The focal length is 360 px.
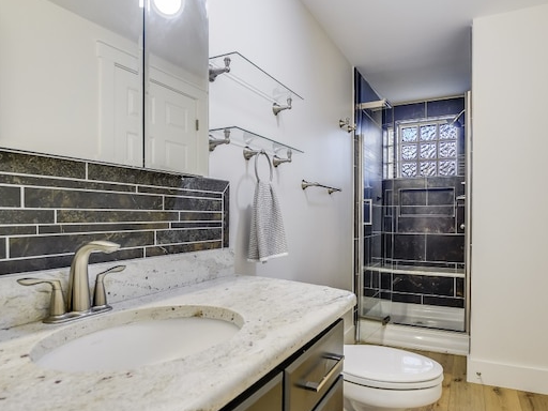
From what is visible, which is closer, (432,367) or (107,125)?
(107,125)

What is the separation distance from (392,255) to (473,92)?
1.93 m

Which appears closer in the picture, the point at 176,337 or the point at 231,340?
the point at 231,340

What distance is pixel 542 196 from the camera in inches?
82.4

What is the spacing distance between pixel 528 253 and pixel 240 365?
226 centimetres

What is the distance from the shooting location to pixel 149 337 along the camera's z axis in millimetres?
884

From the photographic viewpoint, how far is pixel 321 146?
242 cm

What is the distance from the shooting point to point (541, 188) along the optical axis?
210cm

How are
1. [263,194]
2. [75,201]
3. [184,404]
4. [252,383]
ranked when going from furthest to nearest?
[263,194] → [75,201] → [252,383] → [184,404]

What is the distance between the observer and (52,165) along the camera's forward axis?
0.85m

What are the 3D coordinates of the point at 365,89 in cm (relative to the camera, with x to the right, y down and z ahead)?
(85, -107, 326)

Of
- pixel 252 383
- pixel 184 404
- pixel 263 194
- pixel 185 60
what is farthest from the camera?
pixel 263 194

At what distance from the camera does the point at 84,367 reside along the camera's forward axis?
0.73m

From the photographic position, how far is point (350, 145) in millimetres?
2944

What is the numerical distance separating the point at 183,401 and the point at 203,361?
12cm

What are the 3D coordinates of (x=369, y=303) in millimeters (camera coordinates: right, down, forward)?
(831, 847, 3022)

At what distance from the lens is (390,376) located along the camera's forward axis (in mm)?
1444

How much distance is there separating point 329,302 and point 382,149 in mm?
2987

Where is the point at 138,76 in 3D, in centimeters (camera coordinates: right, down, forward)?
(-40, -38, 108)

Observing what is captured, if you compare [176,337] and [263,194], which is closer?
[176,337]

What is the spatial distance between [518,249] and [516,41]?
4.32ft

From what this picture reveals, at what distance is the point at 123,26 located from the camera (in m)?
1.04

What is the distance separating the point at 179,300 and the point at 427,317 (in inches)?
122
